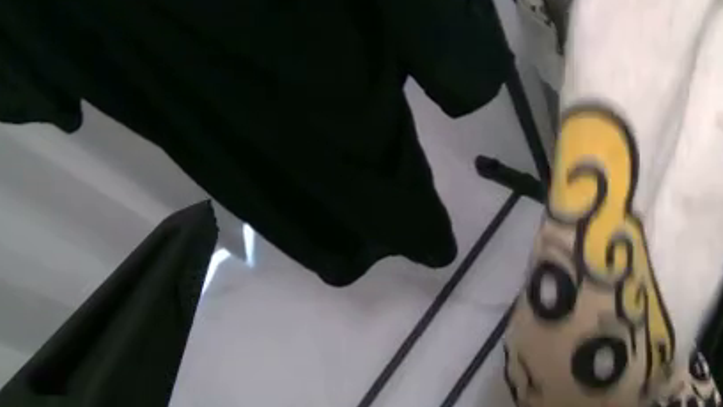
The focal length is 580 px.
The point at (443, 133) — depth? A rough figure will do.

1.4 metres.

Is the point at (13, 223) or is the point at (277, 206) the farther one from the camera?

The point at (13, 223) is farther.

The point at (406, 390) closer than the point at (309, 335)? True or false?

True.

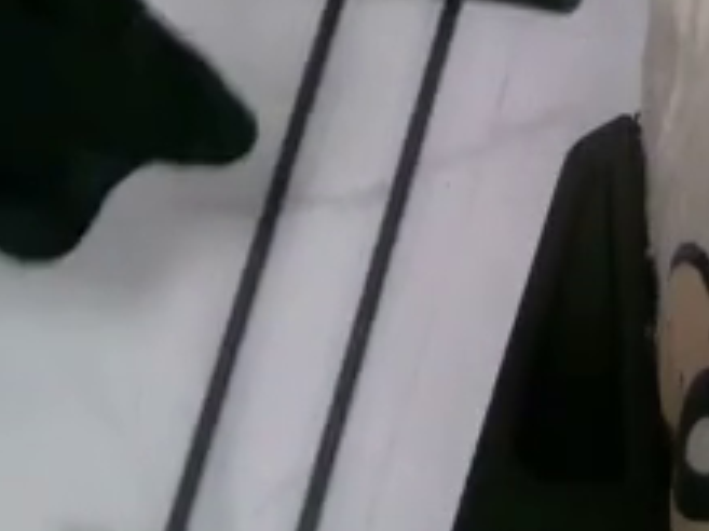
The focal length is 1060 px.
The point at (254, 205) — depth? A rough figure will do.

1.2 metres.

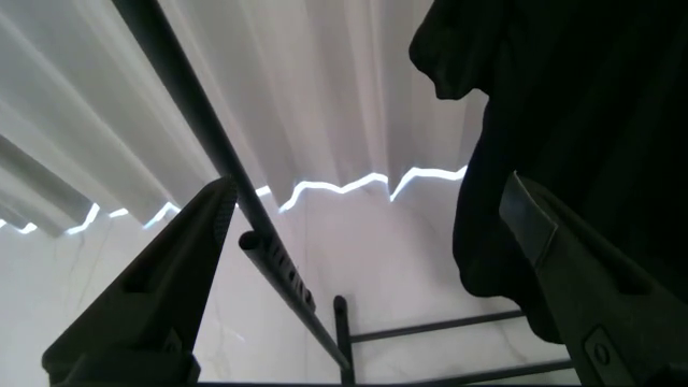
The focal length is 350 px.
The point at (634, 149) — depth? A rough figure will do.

0.3 metres.

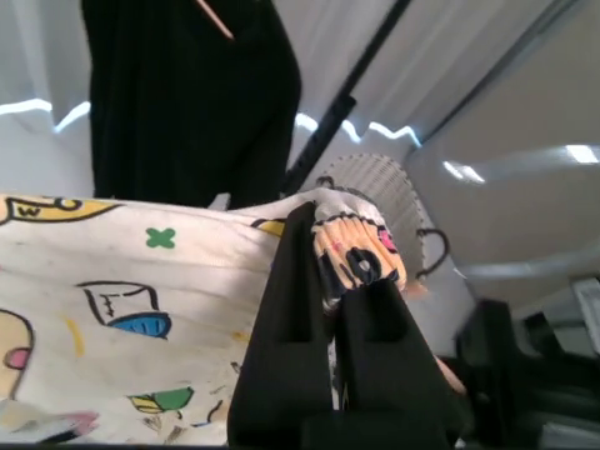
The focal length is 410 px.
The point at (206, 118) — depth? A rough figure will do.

0.5 metres.

